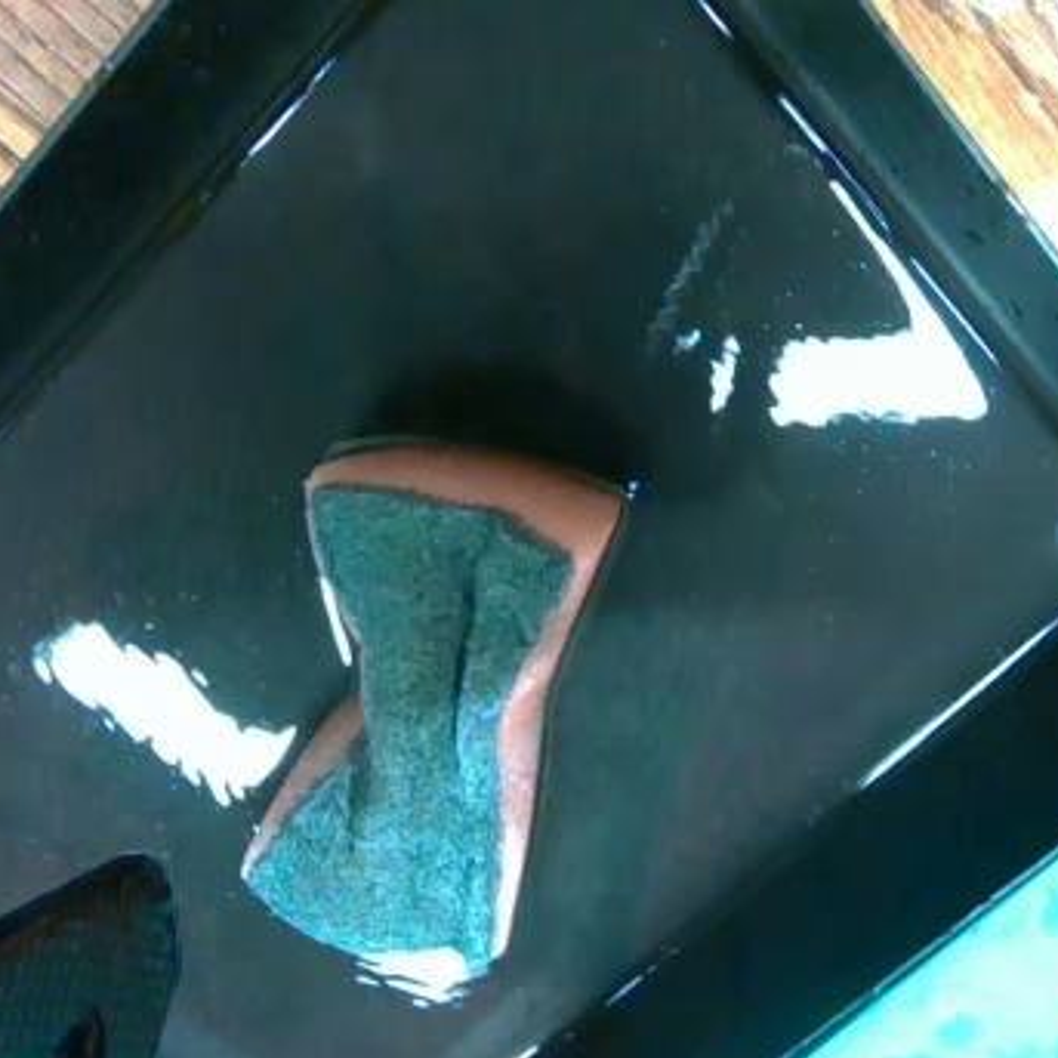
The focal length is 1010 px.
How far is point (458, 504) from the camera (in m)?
0.159
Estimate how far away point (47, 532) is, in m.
0.183
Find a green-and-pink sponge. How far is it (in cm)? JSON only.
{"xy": [430, 726], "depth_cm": 17.0}
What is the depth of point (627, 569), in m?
0.193
